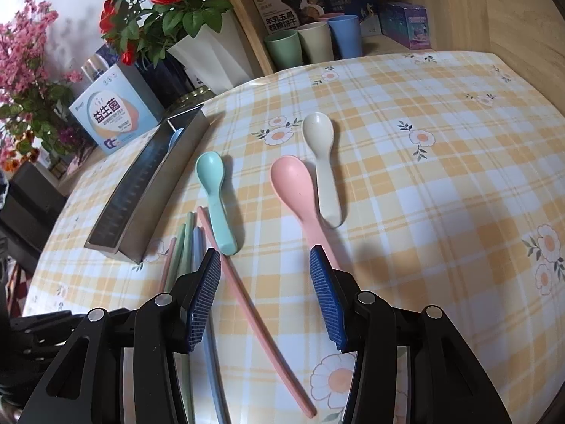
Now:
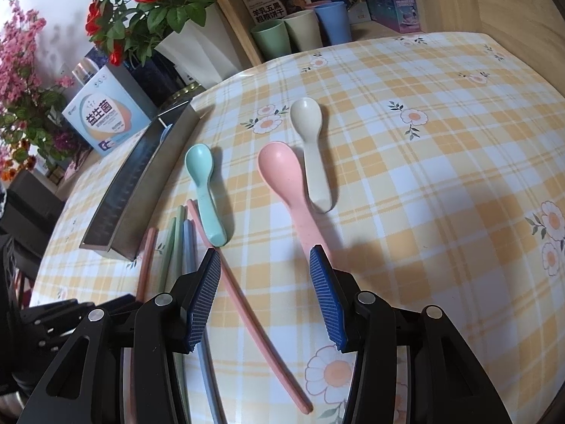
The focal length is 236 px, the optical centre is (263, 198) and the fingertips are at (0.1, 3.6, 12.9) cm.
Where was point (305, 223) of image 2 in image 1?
[316, 238]
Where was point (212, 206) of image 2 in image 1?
[224, 216]
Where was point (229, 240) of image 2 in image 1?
[240, 250]
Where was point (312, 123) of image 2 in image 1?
[324, 139]
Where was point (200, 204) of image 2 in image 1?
[211, 213]
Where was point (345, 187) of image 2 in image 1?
[355, 204]
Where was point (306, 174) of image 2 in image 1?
[318, 189]
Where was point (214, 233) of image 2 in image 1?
[225, 242]
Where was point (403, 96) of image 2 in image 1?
[412, 116]
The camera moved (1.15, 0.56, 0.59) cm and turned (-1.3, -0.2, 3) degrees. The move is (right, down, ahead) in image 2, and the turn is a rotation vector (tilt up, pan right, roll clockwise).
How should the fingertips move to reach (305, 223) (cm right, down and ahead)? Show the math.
In image 1: (316, 238)
Lens distortion: small
Without the rotation = (316, 238) rotated by (1.3, 0.2, -3) degrees = (319, 230)
Parallax in x = 319 - 305 = 14 px
Pixels from centre = 319 - 263 = 56 px
Depth = (focal length * move right - pixels from centre * move ahead) / parallax = (236 * 1.15 - 56 * 0.59) / 14 = (271.4 - 33.04) / 14 = 238.36 / 14 = 17.0 cm
Right of the camera = (x - centre x) * depth / focal length = (305 - 263) * 17.0 / 236 = 3.0 cm
Down from the camera = (y - centre y) * depth / focal length = (223 - 198) * 17.0 / 236 = 1.8 cm
From the fingertips = (right, down, depth) - fingertips = (3.0, 1.8, 17.0) - (0.1, 3.6, 12.9) = (2.9, -1.8, 4.1) cm
Would the fingertips close on that exact spot? no
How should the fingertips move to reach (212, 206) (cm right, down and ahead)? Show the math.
In image 1: (224, 216)
Lens distortion: small
Without the rotation = (224, 216) rotated by (1.3, 0.2, -3) degrees = (226, 213)
Parallax in x = 226 - 212 = 14 px
Pixels from centre = 226 - 263 = -37 px
Depth = (focal length * move right - pixels from centre * move ahead) / parallax = (236 * 1.15 - (-37) * 0.59) / 14 = (271.4 - (-21.83)) / 14 = 293.23 / 14 = 20.9 cm
Right of the camera = (x - centre x) * depth / focal length = (212 - 263) * 20.9 / 236 = -4.5 cm
Down from the camera = (y - centre y) * depth / focal length = (206 - 198) * 20.9 / 236 = 0.7 cm
From the fingertips = (right, down, depth) - fingertips = (-4.5, 0.7, 20.9) - (0.1, 3.6, 12.9) = (-4.6, -2.9, 8.0) cm
Would the fingertips close on that exact spot? no
